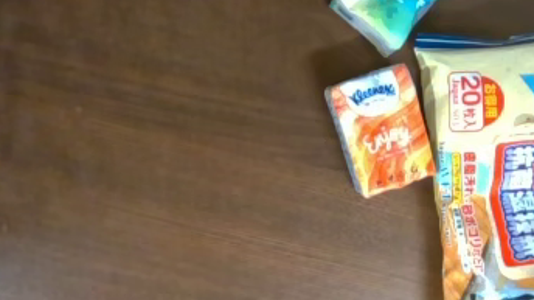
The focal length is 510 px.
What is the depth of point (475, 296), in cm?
32.8
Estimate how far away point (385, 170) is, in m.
0.321
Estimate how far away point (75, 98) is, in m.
0.322
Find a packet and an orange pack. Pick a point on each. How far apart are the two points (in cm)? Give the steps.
Packet: pixel (519, 92), depth ≈ 31.9 cm
Orange pack: pixel (374, 106), depth ≈ 31.1 cm
Difference in the image plane ≈ 9.4 cm
Depth difference = 31.9 − 31.1 = 0.8 cm
Total distance = √(difference in the image plane² + depth difference²) = √(9.4² + 0.8²) = 9.4 cm
